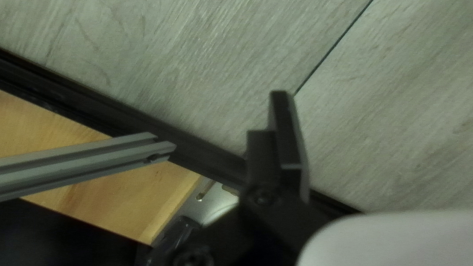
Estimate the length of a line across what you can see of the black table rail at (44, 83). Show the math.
Actual span ≈ 2.8 cm
Opposite edges: (35, 104), (50, 71)
Span in the image = √((50 - 35)² + (104 - 71)²) = 36 px
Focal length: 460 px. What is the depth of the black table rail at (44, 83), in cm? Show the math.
Distance = focal length × actual span / span in the image = 460 × 2.8 / 36 = 35.8 cm
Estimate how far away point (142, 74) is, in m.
0.354
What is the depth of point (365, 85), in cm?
35.9
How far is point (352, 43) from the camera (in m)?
0.338
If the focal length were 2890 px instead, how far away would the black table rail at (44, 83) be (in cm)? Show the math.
Distance = focal length × actual span / span in the image = 2890 × 2.8 / 36 = 224.8 cm
